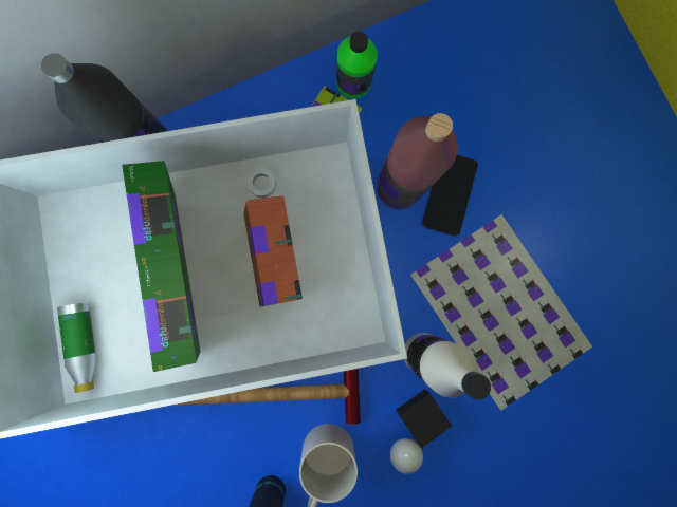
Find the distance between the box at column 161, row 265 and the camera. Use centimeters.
63.5

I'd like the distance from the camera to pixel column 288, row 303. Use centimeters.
82.7

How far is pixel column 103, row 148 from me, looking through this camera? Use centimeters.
67.7

